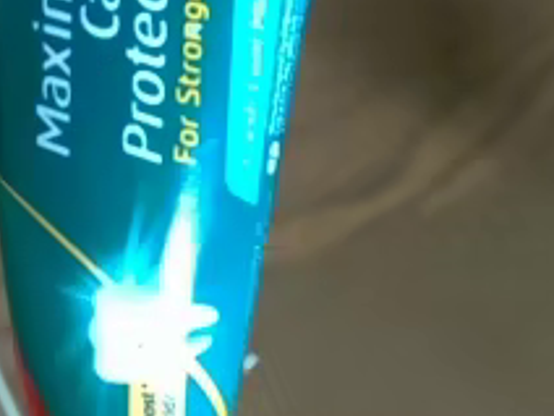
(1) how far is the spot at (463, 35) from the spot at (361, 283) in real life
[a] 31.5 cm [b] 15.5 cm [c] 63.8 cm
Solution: [b]
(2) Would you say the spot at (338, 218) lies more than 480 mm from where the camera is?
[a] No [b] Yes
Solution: [a]
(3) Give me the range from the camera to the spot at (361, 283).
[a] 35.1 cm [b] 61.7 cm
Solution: [a]
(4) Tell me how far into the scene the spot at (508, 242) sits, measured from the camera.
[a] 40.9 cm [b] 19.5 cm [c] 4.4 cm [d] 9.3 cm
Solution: [a]
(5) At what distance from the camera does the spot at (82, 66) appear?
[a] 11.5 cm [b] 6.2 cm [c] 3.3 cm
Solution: [b]
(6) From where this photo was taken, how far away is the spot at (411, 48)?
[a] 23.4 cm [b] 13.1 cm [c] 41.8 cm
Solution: [c]
